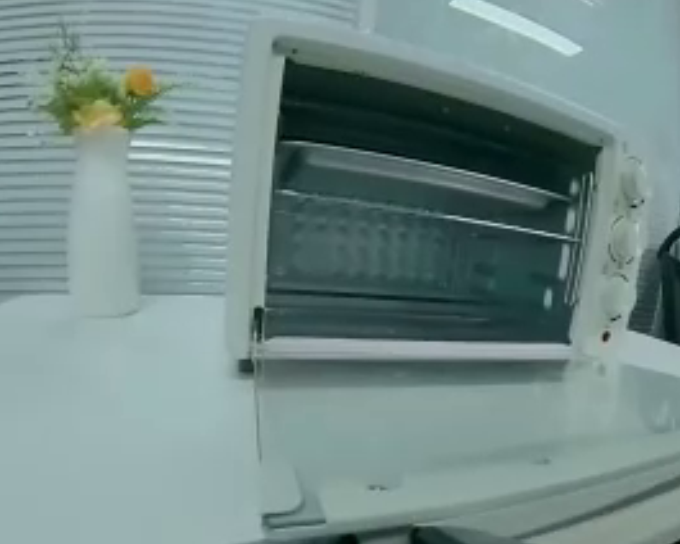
Prompt: The point at (365,345) — depth, in cm? Just the number.
Response: 31.8

Prompt: Work out how far the point at (473,350) is from the camera's viewpoint. Measure in cm. Just the number.
Response: 34.0

Prompt: Depth to the white vase at (101,221), please. Measure in cm. Just the number.
Response: 45.4

Prompt: Where along the depth axis is the point at (101,383), counting from the camera, in cm? Just the number.
Response: 26.7

Prompt: I need to know which is nearer the camera, the point at (162,47) or the point at (468,119).
Response: point at (468,119)

Prompt: As seen in the photo, which lies farther from the camera: the point at (458,47) or the point at (576,139)?
Response: point at (458,47)

Prompt: Please determine how far apart the white vase at (101,221) and the point at (101,383) are. Measure in cm. Just the number.
Response: 26.4

Prompt: I'm wondering how far the point at (458,47) is from the point at (473,350). Measure in cm. Just the number.
Response: 69.7

